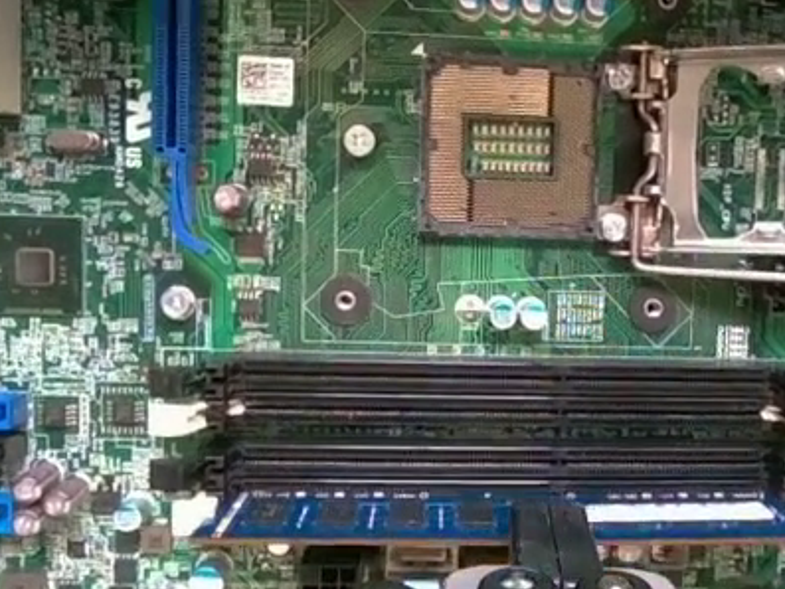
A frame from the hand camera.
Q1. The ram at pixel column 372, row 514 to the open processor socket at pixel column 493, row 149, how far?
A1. 8.9 cm

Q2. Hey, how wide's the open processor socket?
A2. 4.1 cm

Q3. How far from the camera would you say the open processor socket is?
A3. 18.7 cm

